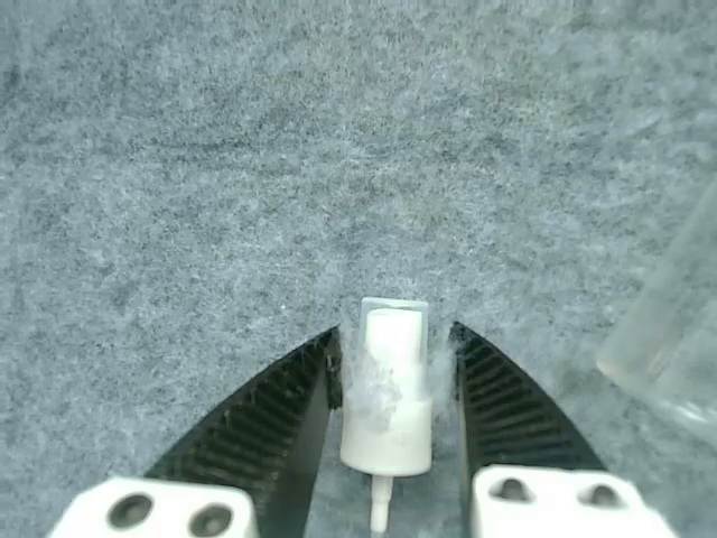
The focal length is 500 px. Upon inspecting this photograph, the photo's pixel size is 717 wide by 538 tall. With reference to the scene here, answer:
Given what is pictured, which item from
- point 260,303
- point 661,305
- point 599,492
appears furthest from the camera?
point 260,303

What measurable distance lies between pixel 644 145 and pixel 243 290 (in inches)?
4.51

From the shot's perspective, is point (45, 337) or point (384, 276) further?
point (45, 337)

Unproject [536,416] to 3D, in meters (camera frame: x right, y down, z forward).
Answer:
(0.034, 0.028, 0.096)

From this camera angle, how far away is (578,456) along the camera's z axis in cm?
8.5

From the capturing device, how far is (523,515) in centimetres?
7.1

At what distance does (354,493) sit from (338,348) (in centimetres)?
4.5

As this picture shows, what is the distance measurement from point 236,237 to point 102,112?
0.062 meters

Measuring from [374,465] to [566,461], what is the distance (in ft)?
0.156

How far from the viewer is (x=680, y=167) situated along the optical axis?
0.410ft

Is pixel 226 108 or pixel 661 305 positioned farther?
pixel 226 108

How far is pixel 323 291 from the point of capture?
14.5 centimetres

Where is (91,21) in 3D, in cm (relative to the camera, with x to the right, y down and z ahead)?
(-8.6, -7.9, 16.4)

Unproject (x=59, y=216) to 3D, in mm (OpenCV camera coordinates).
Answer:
(-97, -16, 165)

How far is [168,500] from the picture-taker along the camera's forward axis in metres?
0.075

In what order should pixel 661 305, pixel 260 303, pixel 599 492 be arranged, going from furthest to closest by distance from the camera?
pixel 260 303, pixel 661 305, pixel 599 492

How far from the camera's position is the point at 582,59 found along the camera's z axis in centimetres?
13.1

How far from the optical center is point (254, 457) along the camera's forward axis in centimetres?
9.0

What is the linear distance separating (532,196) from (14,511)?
0.192 m

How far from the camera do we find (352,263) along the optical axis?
0.143 metres

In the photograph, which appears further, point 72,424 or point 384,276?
point 72,424

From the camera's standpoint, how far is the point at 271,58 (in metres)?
0.150

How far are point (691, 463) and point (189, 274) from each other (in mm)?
143
